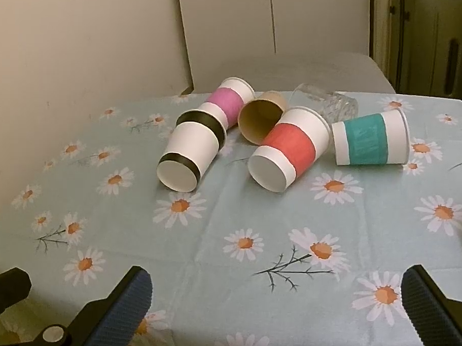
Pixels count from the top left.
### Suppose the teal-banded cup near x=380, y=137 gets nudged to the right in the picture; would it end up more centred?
No

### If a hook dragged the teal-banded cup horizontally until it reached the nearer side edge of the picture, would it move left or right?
Right

